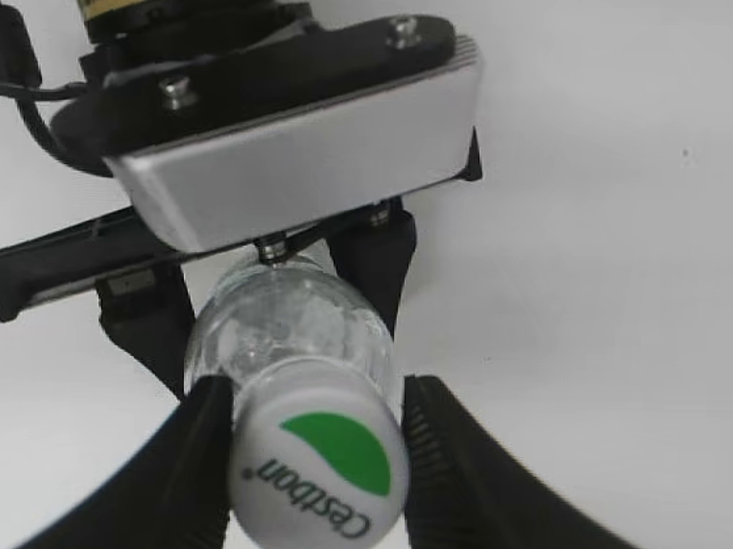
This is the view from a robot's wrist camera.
- Distance of the white cap at 319,480 from the gripper fingertips (inches)?
= 0.6
